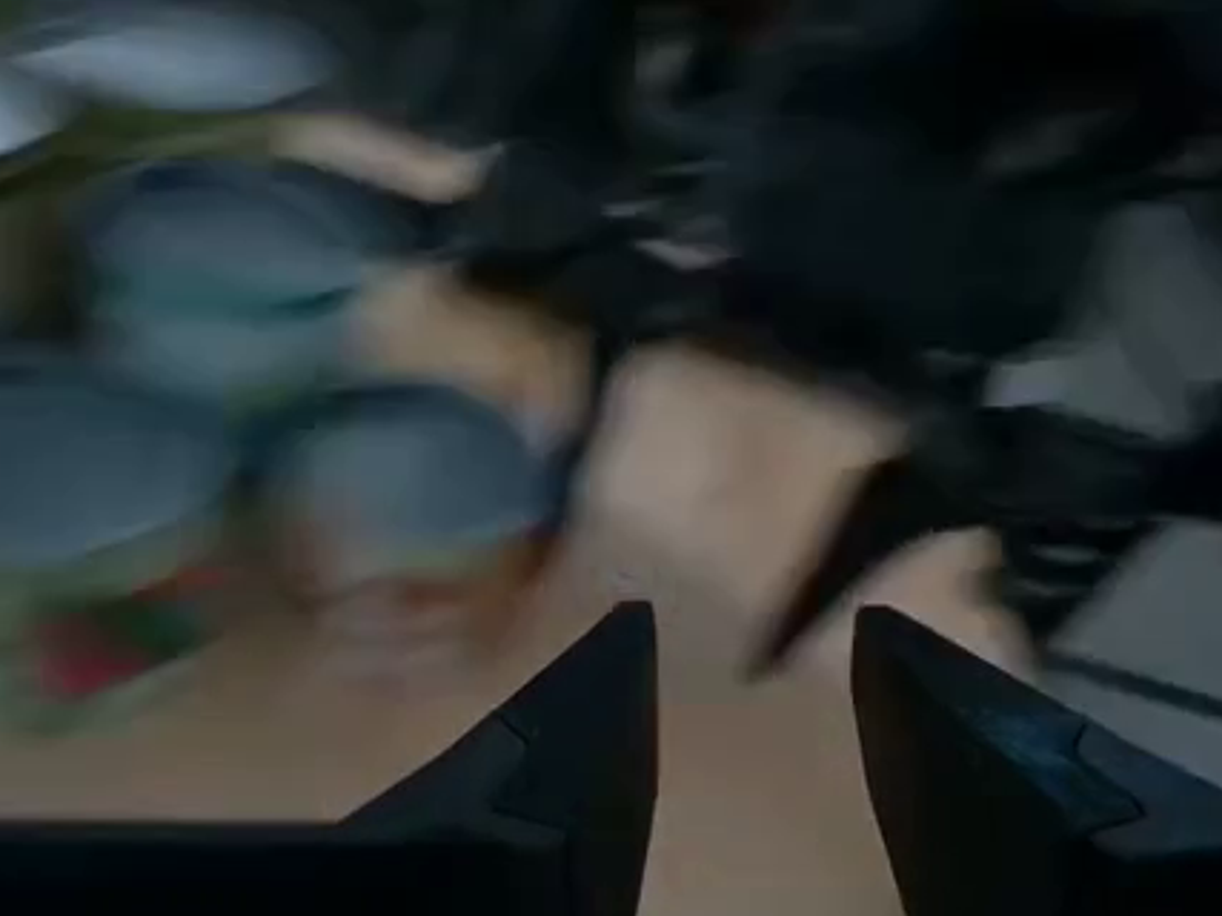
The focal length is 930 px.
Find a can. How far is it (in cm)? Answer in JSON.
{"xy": [55, 476], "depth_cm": 18.2}
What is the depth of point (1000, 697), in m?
0.080
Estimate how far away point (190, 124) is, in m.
0.226
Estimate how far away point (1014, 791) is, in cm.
6.7
